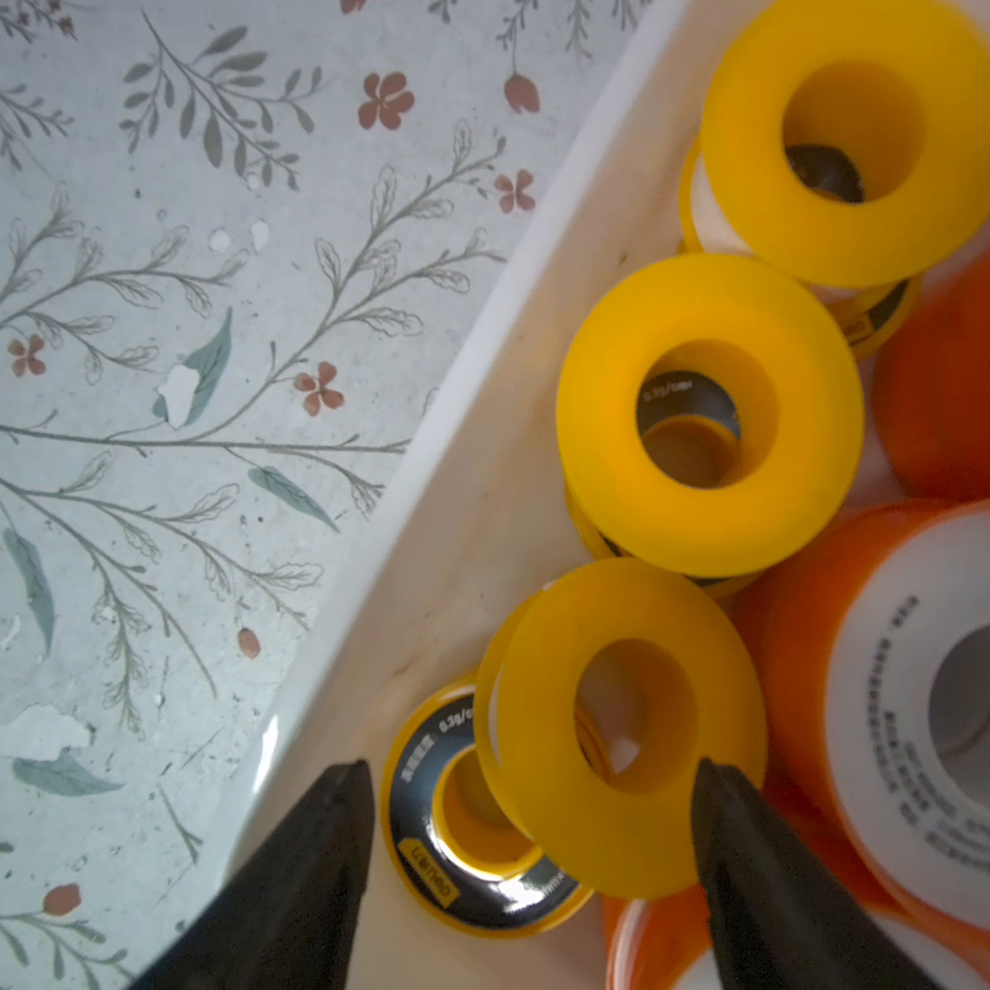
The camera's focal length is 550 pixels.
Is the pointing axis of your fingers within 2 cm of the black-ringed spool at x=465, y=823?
No

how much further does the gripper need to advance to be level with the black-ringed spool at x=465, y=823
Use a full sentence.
Depth-wise, along the approach, the black-ringed spool at x=465, y=823 lies in front of the fingers by 2.1 cm.

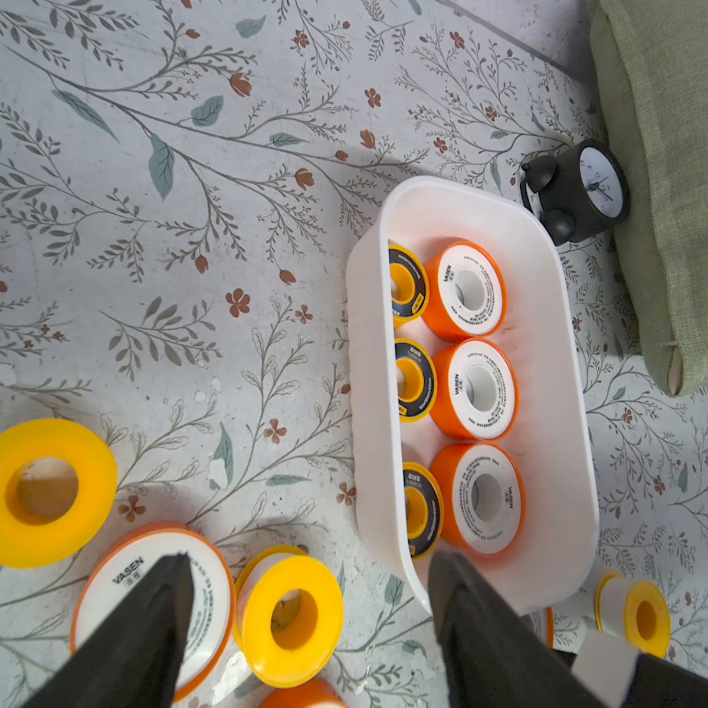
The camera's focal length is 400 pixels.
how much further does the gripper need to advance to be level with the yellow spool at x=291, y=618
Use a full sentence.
Depth-wise, along the approach, the yellow spool at x=291, y=618 lies in front of the fingers by 7.9 cm.

